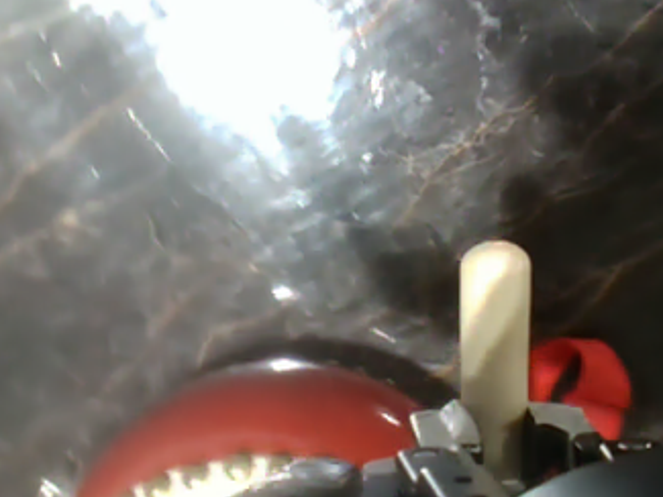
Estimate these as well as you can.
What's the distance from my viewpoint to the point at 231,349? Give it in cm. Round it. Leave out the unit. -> 40
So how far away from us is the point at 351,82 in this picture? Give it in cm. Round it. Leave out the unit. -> 37
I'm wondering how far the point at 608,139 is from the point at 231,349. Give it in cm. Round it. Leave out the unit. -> 18
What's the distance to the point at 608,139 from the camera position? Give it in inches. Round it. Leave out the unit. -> 15
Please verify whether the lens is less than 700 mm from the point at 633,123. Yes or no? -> Yes.
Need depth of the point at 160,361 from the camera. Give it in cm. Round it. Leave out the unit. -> 40
